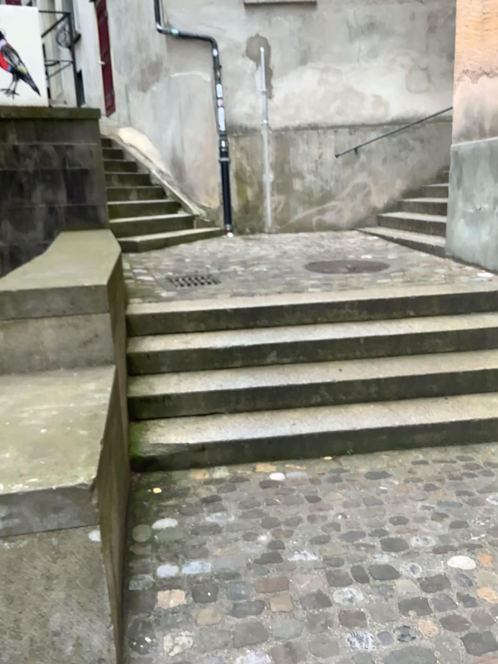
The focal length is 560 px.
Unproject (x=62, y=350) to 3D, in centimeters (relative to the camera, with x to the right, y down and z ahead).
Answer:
(-76, 10, 228)

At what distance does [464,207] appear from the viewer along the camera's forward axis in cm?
454

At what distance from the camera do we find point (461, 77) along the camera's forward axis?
439 cm

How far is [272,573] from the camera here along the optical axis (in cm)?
199

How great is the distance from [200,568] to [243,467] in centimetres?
75

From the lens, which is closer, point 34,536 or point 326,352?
point 34,536

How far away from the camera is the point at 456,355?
334 cm

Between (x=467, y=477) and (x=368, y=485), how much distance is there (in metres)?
0.46

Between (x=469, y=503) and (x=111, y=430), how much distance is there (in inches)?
60.2

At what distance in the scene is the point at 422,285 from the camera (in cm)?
390

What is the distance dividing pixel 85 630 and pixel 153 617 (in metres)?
0.37

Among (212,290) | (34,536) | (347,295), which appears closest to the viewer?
(34,536)

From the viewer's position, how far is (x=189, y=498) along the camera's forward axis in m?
2.48

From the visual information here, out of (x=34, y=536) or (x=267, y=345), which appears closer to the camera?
(x=34, y=536)

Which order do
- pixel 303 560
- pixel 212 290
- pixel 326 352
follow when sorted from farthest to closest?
pixel 212 290 > pixel 326 352 > pixel 303 560

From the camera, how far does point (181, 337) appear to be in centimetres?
339

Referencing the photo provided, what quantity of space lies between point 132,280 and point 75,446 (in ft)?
9.51

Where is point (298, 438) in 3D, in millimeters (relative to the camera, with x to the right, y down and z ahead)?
(259, 584, 2855)

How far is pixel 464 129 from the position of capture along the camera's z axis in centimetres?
444

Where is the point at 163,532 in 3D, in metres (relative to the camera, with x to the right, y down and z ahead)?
(-0.34, 0.84, 2.24)

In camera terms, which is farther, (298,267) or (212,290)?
(298,267)

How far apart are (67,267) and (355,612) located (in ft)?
6.14

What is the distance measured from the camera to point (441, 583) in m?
1.91
